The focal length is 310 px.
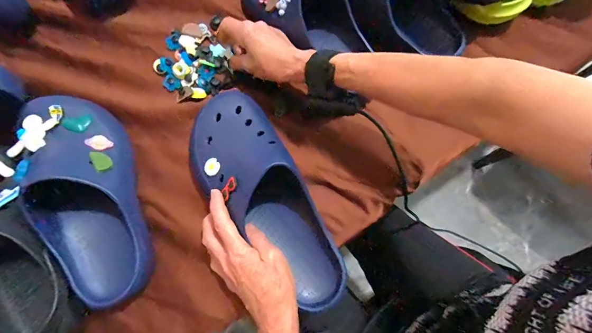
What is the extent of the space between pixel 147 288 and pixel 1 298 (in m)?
0.18

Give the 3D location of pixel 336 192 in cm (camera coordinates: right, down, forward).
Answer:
(5.4, 3.5, 41.9)

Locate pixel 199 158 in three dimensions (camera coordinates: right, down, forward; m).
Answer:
(-0.122, -0.010, 0.390)

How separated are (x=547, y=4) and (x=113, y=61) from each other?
0.68m

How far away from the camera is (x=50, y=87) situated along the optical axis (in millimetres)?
453

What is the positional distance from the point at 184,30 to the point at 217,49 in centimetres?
6.1

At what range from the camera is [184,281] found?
39.4cm

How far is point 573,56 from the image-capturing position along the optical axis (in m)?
0.50

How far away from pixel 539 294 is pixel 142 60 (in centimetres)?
54.7

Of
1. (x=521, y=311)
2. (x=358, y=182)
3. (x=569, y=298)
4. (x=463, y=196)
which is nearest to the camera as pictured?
(x=569, y=298)

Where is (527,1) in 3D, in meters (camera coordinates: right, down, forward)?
(0.344, -0.245, 0.462)

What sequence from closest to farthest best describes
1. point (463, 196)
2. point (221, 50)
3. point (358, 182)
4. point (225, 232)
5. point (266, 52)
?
1. point (225, 232)
2. point (266, 52)
3. point (358, 182)
4. point (221, 50)
5. point (463, 196)

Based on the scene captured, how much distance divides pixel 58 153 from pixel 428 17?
1.701ft

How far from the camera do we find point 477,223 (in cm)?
103.0

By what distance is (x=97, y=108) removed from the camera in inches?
16.18

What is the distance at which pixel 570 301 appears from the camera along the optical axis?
7.68 inches

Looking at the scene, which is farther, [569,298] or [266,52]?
[266,52]

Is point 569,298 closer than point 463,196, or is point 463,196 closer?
point 569,298

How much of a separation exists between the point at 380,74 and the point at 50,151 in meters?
0.39

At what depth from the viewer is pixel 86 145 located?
1.233ft

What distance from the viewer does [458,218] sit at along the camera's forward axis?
104.2 cm

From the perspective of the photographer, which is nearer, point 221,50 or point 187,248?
point 187,248

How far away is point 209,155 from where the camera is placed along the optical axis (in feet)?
1.25
